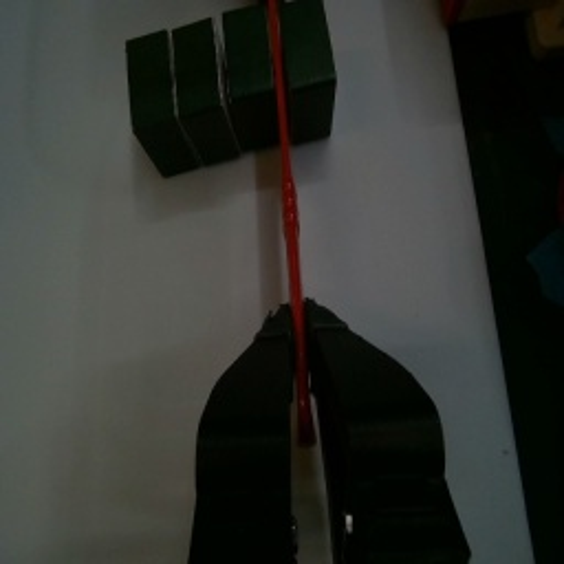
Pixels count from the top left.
Please report the distance between the lens and the point at (210, 276). Answer in a sentence.
From the viewpoint of this photo, the point at (210, 276) is 15.1cm away.
Hey, which is nearer the camera, the point at (272, 393) or the point at (514, 421)? Answer in a sentence.
Looking at the point at (272, 393) and the point at (514, 421), the camera sits closer to the point at (272, 393).
Judge whether the point at (199, 78) lies more than 6cm away from the camera.
Yep
Work out how far the point at (272, 393) is from the point at (210, 276). Answer in a sentence.
The point at (272, 393) and the point at (210, 276) sit about 7.7cm from each other.
For this image, determine the depth of the point at (329, 153). Answer in a sentence.
The point at (329, 153) has a depth from the camera of 15.7cm.
